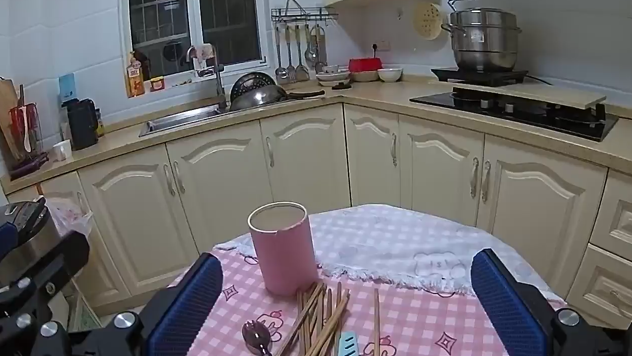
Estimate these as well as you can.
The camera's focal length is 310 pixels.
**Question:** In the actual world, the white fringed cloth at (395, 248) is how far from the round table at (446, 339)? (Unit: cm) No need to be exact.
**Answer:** 19 centimetres

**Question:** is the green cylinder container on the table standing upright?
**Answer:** Upright, but it's pink, not green

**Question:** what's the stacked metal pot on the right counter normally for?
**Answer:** It's normally used for steaming or cooking food.

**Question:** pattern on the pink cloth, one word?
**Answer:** Checkered

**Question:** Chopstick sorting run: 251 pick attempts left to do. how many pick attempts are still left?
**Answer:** There are 251 pick attempts left.

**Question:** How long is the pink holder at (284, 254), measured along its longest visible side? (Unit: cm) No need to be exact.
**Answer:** 13 centimetres

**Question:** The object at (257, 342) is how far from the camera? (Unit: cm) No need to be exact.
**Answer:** 31 centimetres

